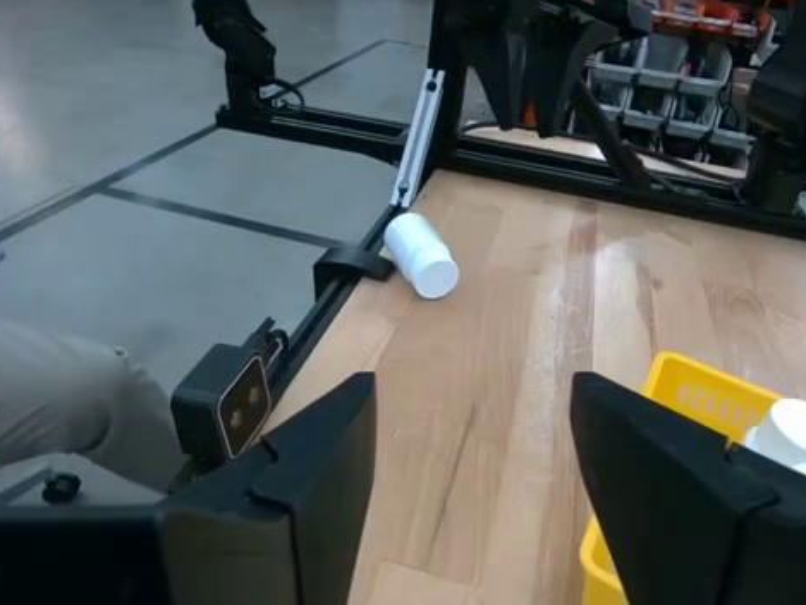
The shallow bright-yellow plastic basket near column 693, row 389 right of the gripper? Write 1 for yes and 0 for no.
1
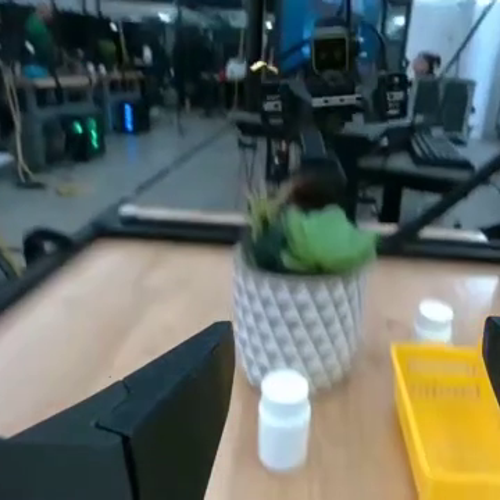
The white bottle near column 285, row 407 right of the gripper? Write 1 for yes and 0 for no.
0
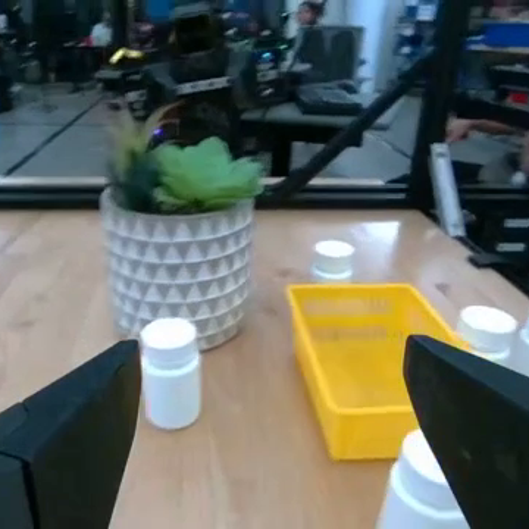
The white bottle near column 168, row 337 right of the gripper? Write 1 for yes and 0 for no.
0
